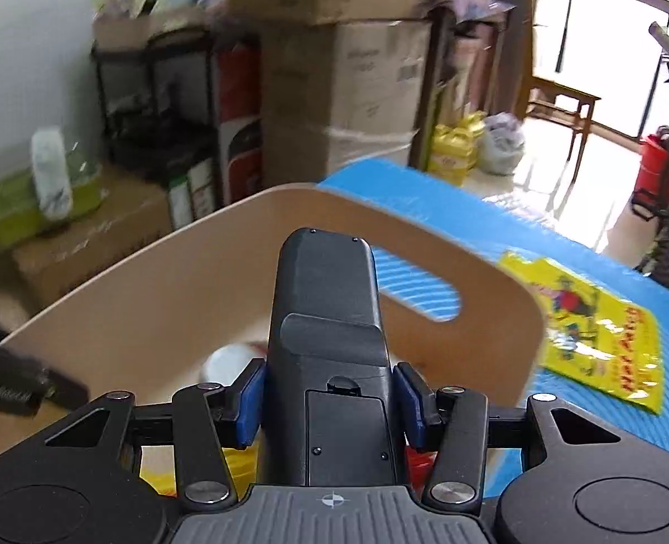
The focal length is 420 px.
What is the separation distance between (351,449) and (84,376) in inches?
7.64

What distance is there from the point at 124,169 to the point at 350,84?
0.655 metres

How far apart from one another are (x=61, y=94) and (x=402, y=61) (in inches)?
37.38

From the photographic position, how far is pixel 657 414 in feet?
0.904

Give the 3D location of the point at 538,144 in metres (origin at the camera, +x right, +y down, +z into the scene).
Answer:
(1.144, -0.717, 2.069)

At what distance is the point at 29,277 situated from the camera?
710 mm

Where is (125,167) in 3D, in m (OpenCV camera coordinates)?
(-0.589, -0.298, 1.049)

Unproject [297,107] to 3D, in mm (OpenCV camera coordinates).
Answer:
(-90, -401, 962)

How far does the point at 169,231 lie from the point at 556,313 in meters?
0.906

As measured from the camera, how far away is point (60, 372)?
0.192 metres

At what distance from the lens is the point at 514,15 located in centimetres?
152.1

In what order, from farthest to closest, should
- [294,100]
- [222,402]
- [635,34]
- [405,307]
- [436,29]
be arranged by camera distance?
[635,34], [436,29], [294,100], [405,307], [222,402]

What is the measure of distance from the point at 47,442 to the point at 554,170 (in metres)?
2.206

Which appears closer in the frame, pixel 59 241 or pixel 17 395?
pixel 17 395

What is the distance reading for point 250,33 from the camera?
965 mm

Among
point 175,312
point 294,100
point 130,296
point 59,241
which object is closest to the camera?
point 130,296

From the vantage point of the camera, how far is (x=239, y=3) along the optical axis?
31.40 inches

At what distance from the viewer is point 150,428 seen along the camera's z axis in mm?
82

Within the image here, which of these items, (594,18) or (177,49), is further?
(594,18)

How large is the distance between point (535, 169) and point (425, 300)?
177.8 centimetres

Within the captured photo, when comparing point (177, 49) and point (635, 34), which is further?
point (635, 34)

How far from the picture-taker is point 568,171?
185.5cm

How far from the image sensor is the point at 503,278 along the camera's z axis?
229 mm
